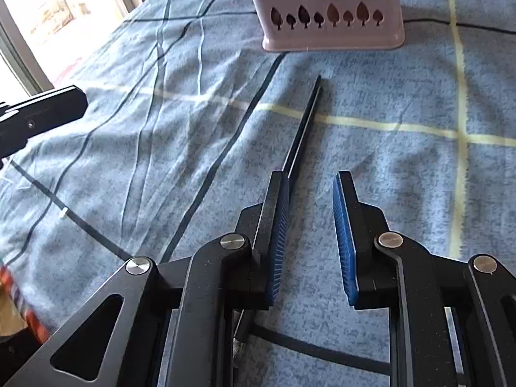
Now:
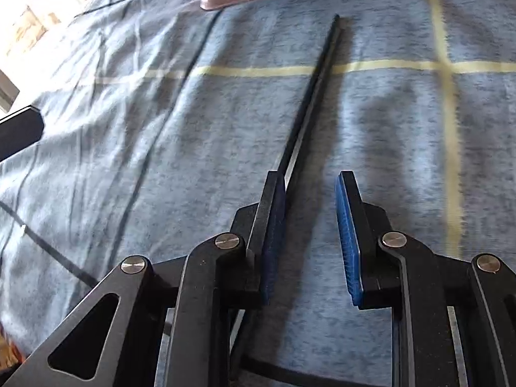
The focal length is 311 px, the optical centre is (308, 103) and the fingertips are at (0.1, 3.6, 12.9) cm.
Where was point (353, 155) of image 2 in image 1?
[388, 194]
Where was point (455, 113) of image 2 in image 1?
[465, 173]
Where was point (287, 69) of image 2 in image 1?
[339, 119]
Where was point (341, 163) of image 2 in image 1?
[378, 198]
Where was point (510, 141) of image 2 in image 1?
[502, 198]
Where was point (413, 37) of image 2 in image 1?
[441, 110]
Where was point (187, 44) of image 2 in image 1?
[251, 79]
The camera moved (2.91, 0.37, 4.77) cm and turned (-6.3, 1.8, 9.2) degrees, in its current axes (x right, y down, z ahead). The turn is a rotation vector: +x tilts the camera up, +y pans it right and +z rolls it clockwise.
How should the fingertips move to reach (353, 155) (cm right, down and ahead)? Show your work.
Match in image 1: (388, 194)
Lens distortion: too large to triangulate
Depth by eye ≈ 14.1 cm
Right of the camera = (x - centre x) * depth / focal length = (353 - 308) * 14.1 / 311 = 2.0 cm
Down from the camera = (y - centre y) * depth / focal length = (155 - 103) * 14.1 / 311 = 2.4 cm
Offset = (right, down, depth) - fingertips = (2.0, 2.4, 14.1) - (0.1, 3.6, 12.9) = (1.9, -1.2, 1.2) cm
Between the fingers? maybe
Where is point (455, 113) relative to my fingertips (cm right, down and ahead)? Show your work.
Match in image 1: (465, 173)
Lens distortion: too large to triangulate
Depth by eye ≈ 13.7 cm
Right of the camera ≈ 7.1 cm
Down from the camera ≈ 0.5 cm
Offset = (right, down, depth) - fingertips = (7.1, 0.5, 13.7) - (0.1, 3.6, 12.9) = (7.0, -3.1, 0.8) cm
Between the fingers? no
